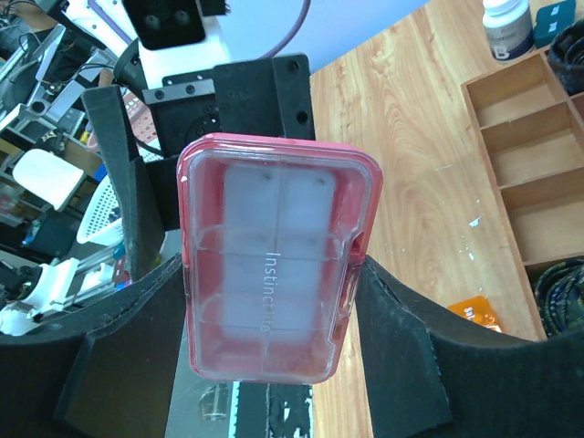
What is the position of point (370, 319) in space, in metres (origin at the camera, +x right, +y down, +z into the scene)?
(0.025, 0.033, 0.112)

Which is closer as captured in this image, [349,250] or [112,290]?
[349,250]

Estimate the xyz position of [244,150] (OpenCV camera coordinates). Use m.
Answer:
(-0.014, -0.020, 0.109)

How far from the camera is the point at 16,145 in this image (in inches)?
152.77

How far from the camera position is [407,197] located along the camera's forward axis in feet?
1.55

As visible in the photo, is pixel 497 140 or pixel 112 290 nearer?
pixel 497 140

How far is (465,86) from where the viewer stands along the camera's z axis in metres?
0.44

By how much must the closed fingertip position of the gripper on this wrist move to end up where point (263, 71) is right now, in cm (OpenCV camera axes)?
(-1.0, -11.1, 7.5)

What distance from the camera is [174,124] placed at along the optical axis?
0.788ft

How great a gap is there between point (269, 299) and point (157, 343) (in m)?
0.05

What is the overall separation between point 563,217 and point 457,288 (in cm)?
12.3

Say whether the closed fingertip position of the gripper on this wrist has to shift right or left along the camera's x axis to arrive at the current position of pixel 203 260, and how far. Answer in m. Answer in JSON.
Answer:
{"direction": "left", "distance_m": 0.024}

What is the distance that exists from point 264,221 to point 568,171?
33.8 centimetres

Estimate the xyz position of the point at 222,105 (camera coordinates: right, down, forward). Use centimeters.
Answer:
(-4.3, -7.1, 22.7)

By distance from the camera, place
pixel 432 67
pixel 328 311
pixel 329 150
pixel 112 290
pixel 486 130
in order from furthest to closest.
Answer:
1. pixel 112 290
2. pixel 432 67
3. pixel 486 130
4. pixel 328 311
5. pixel 329 150

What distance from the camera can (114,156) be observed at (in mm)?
201

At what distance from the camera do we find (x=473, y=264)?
0.38 m

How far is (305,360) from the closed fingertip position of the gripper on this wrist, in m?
0.04

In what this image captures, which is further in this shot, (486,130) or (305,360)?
(486,130)

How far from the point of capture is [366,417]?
1.213ft

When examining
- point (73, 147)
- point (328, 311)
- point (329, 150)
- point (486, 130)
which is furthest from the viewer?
point (73, 147)

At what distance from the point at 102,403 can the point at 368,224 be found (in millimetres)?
89

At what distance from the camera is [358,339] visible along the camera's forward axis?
0.42 m

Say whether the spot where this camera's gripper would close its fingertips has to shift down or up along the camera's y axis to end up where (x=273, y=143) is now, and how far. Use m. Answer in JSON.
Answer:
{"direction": "up", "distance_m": 0.042}

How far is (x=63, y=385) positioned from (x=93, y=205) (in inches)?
42.51

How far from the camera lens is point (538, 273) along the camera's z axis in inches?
11.96

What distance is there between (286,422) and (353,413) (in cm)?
9.0
